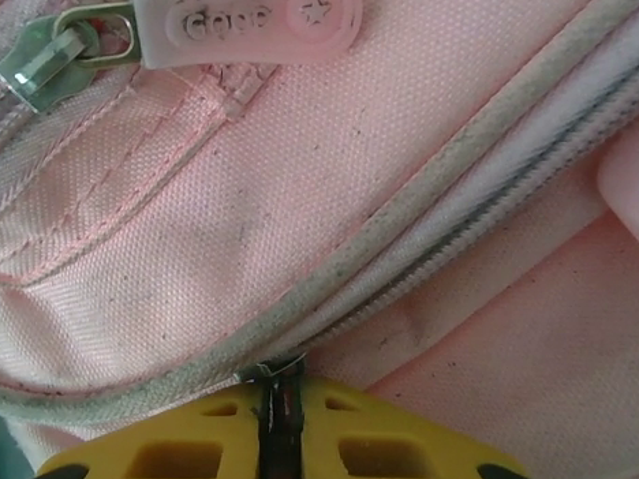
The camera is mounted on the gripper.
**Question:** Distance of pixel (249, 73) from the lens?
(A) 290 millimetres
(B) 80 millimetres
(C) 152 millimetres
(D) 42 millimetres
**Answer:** (B) 80 millimetres

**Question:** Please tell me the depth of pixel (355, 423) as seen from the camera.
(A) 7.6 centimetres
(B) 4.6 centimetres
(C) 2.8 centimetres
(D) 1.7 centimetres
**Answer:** (A) 7.6 centimetres

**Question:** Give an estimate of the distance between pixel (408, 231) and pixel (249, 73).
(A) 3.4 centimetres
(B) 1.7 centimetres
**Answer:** (A) 3.4 centimetres

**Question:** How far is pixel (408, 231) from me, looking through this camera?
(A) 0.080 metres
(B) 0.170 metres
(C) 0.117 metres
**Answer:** (A) 0.080 metres

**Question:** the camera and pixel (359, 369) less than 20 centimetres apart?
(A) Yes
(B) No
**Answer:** (A) Yes

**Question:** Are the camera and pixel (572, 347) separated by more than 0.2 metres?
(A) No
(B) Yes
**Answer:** (A) No

